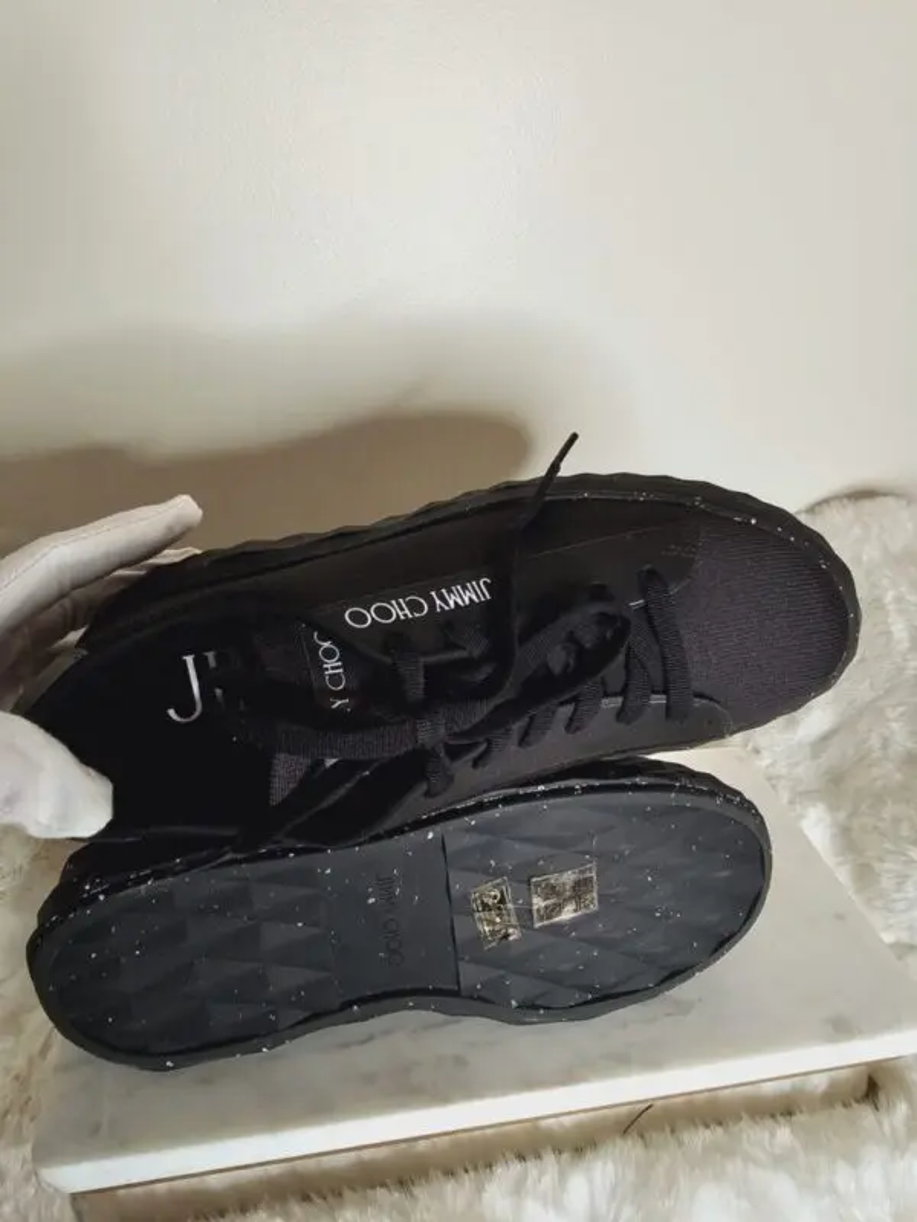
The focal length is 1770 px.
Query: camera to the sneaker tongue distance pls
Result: 599 millimeters.
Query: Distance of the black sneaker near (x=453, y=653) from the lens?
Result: About 606 millimeters from the camera.
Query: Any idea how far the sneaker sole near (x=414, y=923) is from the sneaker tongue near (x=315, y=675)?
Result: 109 millimeters or so.
